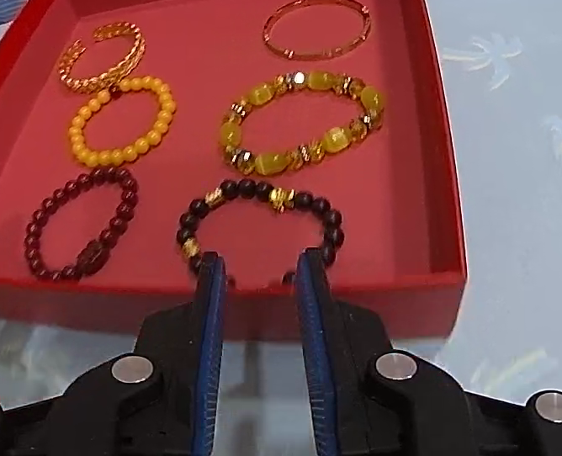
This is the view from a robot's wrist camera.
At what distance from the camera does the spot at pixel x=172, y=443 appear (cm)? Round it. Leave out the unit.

7

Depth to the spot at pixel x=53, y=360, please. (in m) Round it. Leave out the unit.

0.20

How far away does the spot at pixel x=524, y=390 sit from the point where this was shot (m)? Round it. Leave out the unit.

0.16

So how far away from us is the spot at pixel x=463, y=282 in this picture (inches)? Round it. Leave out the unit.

5

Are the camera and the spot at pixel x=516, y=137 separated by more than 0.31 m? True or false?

False.

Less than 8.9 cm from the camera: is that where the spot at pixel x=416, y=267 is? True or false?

False.

